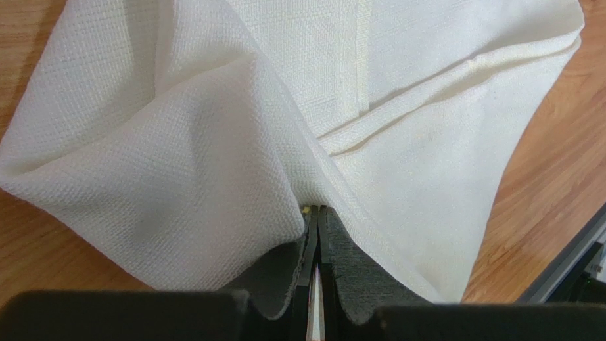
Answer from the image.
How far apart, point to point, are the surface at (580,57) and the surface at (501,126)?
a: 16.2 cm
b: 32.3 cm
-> a
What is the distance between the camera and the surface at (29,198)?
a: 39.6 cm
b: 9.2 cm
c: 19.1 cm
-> b
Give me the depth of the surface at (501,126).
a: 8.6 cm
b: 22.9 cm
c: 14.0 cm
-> b
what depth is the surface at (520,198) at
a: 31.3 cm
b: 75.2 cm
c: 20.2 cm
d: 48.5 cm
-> a
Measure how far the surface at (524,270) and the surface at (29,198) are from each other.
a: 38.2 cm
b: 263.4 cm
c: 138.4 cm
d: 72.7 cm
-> a
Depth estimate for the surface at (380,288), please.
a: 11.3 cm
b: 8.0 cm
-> b
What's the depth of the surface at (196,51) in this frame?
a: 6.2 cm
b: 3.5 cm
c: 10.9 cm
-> c
